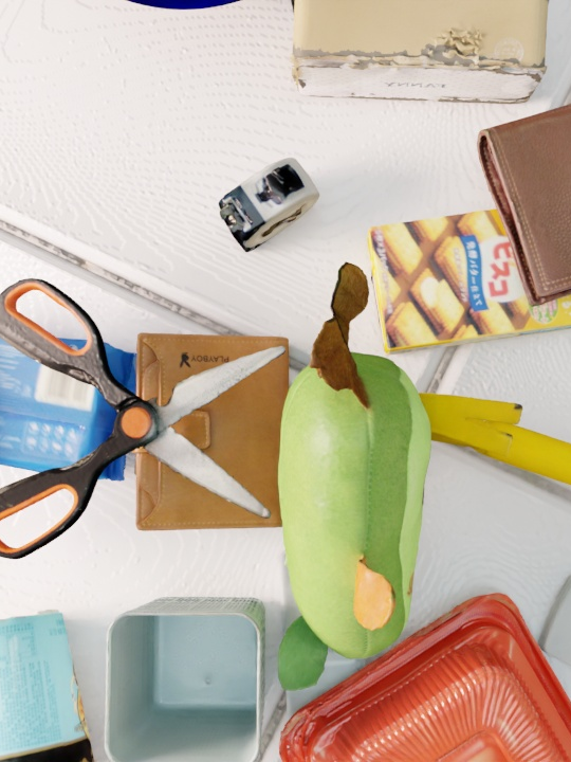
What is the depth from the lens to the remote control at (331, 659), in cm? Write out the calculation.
Edge pixels: (283, 563), (364, 664)
True size across the line of sight ≈ 8.8 cm
Size in the image = √((364 - 283)² + (664 - 563)²) = 129 px
Focal length ≈ 970 px
Depth = focal length × true size / size in the image = 970 × 8.8 / 129 = 66.2 cm
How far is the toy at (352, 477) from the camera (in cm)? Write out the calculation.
Edge pixels: (347, 263), (315, 685)
True size across the line of sight ≈ 24.9 cm
Size in the image = √((347 - 315)² + (685 - 263)²) = 423 px
Depth = focal length × true size / size in the image = 970 × 24.9 / 423 = 57.1 cm
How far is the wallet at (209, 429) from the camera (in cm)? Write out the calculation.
Edge pixels: (211, 335), (211, 528)
True size across the line of sight ≈ 13.0 cm
Size in the image = 528 - 335 = 193 px
Depth = focal length × true size / size in the image = 970 × 13.0 / 193 = 65.3 cm
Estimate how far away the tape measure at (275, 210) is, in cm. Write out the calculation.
Edge pixels: (228, 229), (308, 175)
True size across the line of sight ≈ 6.5 cm
Size in the image = √((308 - 228)² + (229 - 175)²) = 97 px
Depth = focal length × true size / size in the image = 970 × 6.5 / 97 = 65.0 cm
